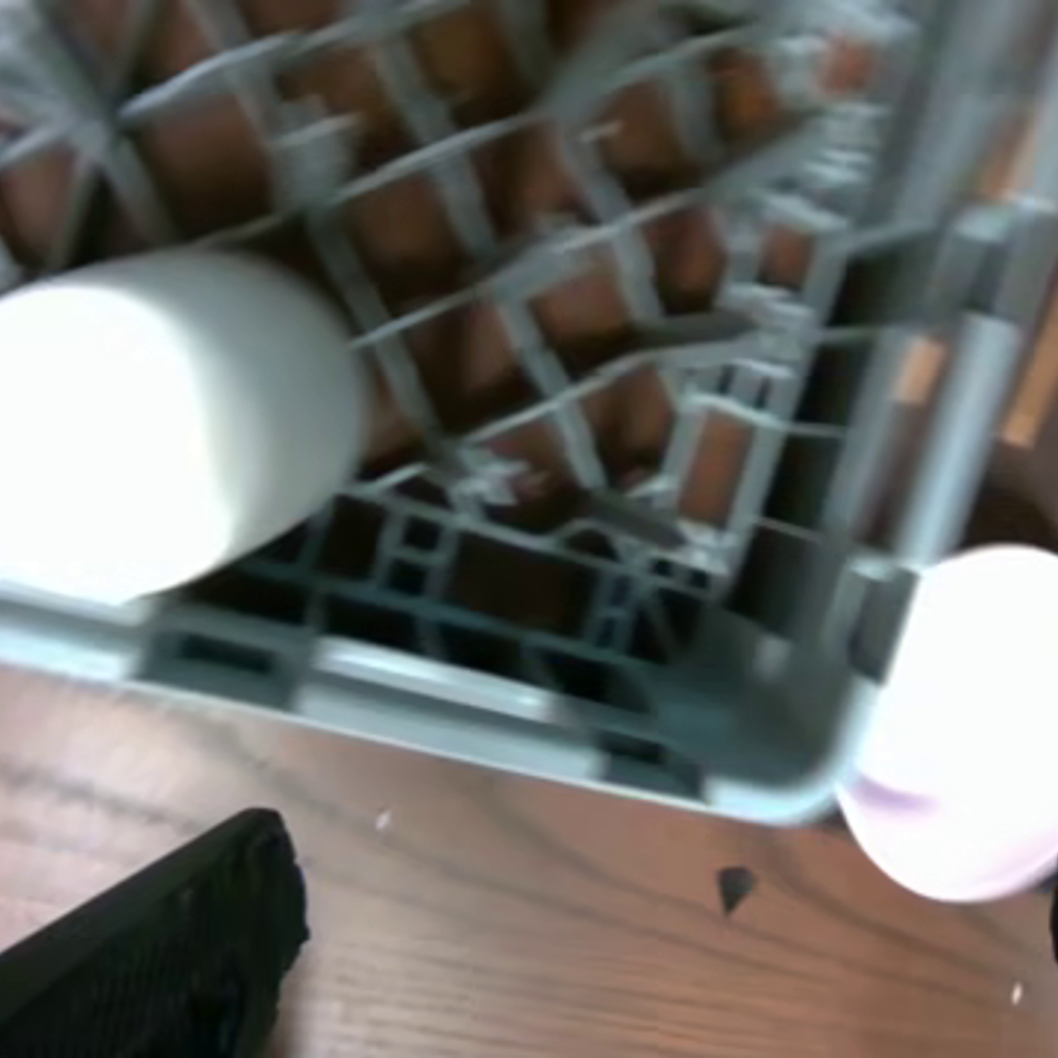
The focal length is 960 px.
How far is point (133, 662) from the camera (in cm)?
17.7
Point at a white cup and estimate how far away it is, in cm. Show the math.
Position in the image: (139, 398)
Edges: (88, 269), (191, 578)
Apparent size = √((191 - 88)² + (578 - 269)²) = 326 px
Physical size ≈ 5.7 cm
Distance = focal length · physical size / apparent size = 960 · 5.7 / 326 = 16.8 cm
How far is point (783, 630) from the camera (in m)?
0.272
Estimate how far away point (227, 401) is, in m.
0.171
